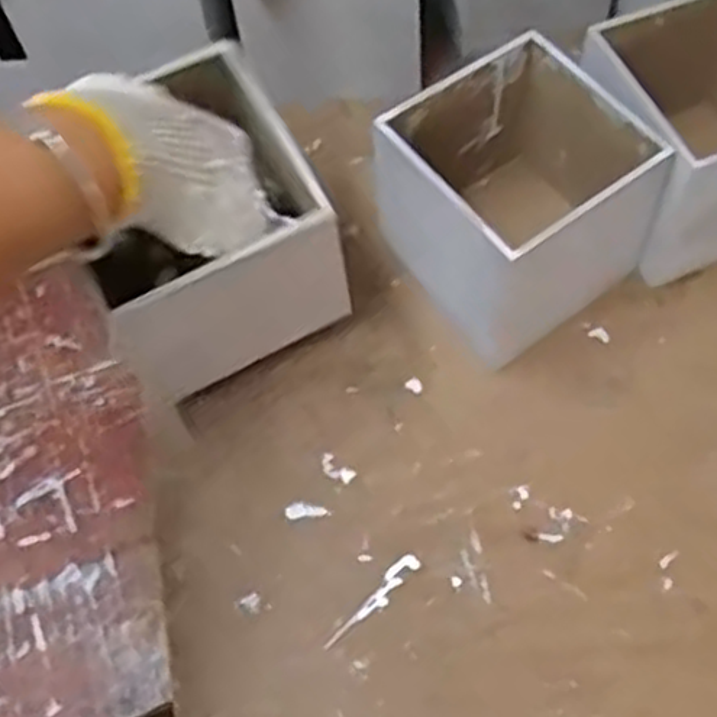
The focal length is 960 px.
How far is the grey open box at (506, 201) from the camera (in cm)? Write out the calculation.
Edge pixels: (415, 280), (634, 115)
Actual size ≈ 15.4 cm
Size in the image = √((634 − 415)² + (280 − 115)²) = 274 px
Depth = focal length × actual size ÷ size in the image = 960 × 15.4 ÷ 274 = 54.0 cm
